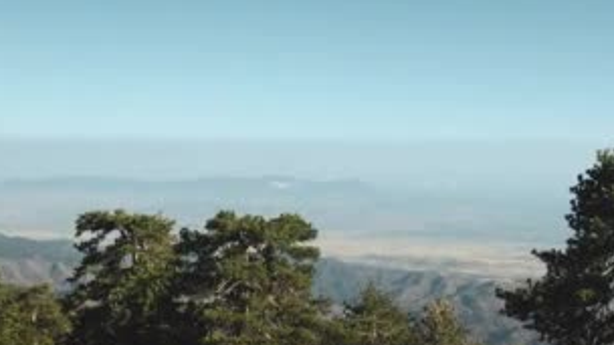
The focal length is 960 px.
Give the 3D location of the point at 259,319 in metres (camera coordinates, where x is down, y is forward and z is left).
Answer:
(4.34, 27.91, 1.40)

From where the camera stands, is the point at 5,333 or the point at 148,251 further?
the point at 148,251

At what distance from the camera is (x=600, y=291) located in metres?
22.7

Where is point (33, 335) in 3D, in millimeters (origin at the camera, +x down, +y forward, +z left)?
(6549, 37463, 10974)

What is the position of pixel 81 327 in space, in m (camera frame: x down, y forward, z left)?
(5.96, 35.96, 8.64)

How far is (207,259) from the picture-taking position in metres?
30.3

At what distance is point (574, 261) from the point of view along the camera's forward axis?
23.1 meters

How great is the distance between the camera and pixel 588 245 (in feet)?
74.4

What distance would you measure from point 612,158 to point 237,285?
39.3 feet

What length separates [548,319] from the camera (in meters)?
23.4

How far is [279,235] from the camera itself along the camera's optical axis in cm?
3158

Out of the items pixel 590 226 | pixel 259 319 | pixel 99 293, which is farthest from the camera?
pixel 99 293

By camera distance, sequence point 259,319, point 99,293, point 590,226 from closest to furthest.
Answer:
1. point 590,226
2. point 259,319
3. point 99,293

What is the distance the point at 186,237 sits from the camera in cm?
3127

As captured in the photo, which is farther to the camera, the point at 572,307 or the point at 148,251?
the point at 148,251

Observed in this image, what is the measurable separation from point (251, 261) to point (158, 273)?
341 centimetres

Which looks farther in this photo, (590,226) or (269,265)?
(269,265)

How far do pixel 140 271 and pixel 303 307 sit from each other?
25.6 feet

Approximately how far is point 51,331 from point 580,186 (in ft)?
99.5

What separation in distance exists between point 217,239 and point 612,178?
12760 mm

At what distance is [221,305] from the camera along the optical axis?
94.6 feet

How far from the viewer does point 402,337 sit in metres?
39.0

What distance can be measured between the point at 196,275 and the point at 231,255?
1.42 meters
